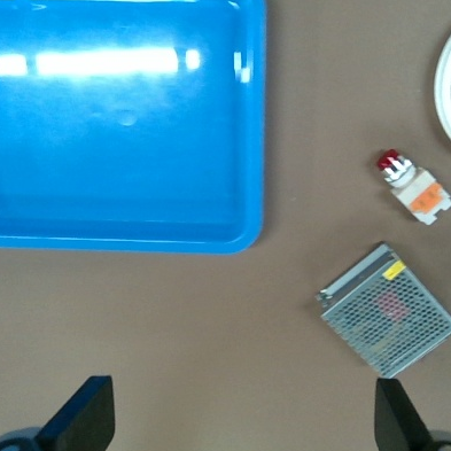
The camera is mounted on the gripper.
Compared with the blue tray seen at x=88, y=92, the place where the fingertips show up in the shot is lower.
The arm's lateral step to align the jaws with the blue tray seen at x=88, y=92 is 17.1 cm to the left.
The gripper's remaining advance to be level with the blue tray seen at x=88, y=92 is 28.9 cm.
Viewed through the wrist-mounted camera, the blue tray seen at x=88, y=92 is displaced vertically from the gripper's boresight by 17.8 cm up.
